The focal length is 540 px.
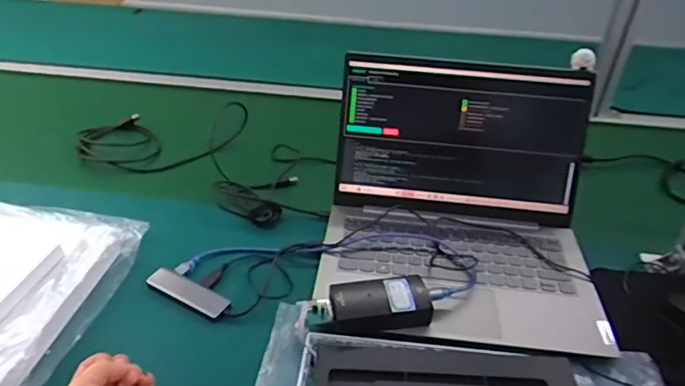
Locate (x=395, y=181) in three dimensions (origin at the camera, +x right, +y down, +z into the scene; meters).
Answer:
(0.071, -0.015, 0.728)

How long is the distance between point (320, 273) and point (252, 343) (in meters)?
0.111

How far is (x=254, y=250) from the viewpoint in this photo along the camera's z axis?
2.245 feet

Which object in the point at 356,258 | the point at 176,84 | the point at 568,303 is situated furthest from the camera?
the point at 176,84

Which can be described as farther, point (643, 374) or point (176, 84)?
point (176, 84)

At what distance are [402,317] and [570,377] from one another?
6.59 inches

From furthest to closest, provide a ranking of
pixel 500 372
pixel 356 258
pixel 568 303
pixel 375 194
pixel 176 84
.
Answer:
pixel 176 84 > pixel 375 194 > pixel 356 258 > pixel 568 303 > pixel 500 372

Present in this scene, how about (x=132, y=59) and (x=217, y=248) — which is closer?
(x=217, y=248)

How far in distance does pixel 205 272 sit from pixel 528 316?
371 mm

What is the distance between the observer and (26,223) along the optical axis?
2.114 ft

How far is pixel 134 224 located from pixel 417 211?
365mm

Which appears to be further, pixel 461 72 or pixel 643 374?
pixel 461 72

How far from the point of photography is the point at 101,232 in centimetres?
64.3

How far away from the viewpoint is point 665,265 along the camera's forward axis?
2.123ft

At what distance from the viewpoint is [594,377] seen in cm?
52.8

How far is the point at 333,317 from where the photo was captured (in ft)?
1.833

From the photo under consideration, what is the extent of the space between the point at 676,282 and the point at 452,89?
34.1 cm

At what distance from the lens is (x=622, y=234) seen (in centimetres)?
72.6

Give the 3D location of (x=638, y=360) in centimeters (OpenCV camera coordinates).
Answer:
(29.3, 16.5, 53.3)

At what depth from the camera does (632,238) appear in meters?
0.725

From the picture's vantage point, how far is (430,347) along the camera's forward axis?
545 mm

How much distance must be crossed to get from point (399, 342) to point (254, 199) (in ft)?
0.982

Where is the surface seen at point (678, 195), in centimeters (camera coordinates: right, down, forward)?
(47.5, 0.3, 76.3)
